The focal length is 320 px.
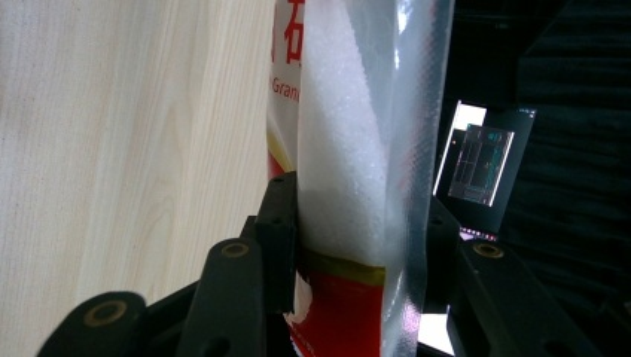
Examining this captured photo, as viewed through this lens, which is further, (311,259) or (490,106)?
(490,106)

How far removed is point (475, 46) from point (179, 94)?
1.716 m

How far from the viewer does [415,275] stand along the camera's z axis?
0.076m

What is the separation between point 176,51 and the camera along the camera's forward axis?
244 mm

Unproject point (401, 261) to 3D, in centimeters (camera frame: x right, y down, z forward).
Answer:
(2.0, 1.9, 7.4)

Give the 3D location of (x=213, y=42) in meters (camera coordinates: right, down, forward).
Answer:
(-0.087, -0.117, 0.278)

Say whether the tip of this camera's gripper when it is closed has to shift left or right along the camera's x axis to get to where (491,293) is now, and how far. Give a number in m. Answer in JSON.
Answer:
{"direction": "right", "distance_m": 0.023}

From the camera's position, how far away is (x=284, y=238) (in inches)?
2.95

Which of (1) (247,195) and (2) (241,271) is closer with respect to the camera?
(2) (241,271)

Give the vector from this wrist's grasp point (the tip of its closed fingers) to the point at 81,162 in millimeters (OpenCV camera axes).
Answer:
(-153, -16, 86)

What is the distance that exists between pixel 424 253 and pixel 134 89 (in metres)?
0.221

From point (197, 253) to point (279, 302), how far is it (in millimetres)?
283

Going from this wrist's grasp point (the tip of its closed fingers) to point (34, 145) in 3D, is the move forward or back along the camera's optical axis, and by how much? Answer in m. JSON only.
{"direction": "forward", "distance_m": 0.061}

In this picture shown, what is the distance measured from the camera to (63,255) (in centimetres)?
20.2

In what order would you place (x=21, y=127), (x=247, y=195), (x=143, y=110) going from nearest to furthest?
(x=21, y=127), (x=143, y=110), (x=247, y=195)

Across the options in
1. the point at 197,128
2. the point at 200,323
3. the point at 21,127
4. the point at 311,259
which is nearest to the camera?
the point at 200,323

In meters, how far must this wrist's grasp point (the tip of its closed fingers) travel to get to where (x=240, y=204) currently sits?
0.296

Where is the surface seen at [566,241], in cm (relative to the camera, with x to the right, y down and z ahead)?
(126.5, 32.1, 161.5)

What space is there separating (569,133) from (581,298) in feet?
2.723

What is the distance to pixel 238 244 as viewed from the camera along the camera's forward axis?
0.071 meters

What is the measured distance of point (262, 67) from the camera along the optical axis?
35.8cm

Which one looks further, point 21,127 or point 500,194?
point 500,194

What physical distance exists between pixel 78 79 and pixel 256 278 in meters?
0.192

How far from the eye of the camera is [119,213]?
234 mm

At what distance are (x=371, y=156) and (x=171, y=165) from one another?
0.791ft

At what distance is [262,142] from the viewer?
1.312ft

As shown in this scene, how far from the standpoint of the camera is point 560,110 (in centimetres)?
156.8
